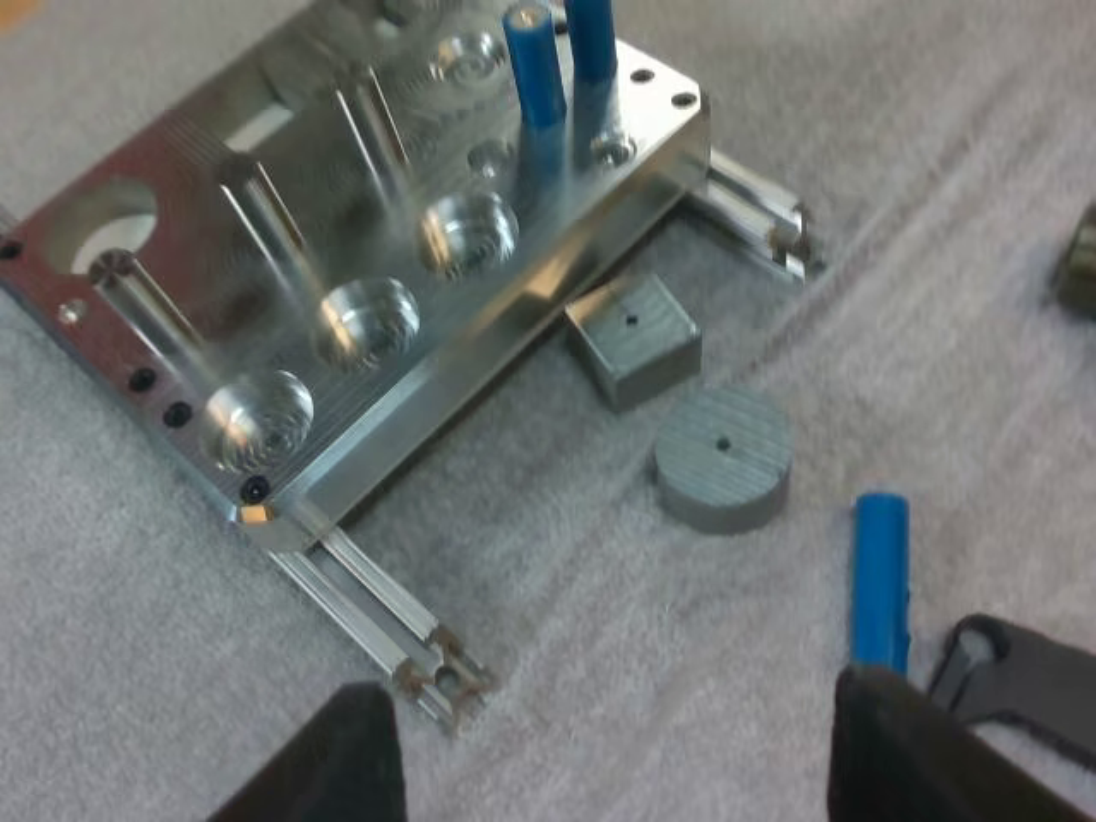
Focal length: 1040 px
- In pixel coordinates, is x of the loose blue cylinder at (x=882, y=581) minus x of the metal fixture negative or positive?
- positive
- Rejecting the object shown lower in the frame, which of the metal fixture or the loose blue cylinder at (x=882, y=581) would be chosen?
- the metal fixture
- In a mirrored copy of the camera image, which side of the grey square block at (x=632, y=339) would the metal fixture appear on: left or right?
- right
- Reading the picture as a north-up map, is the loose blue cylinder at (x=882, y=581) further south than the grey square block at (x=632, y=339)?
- yes
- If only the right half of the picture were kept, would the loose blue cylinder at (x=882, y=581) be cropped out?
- no
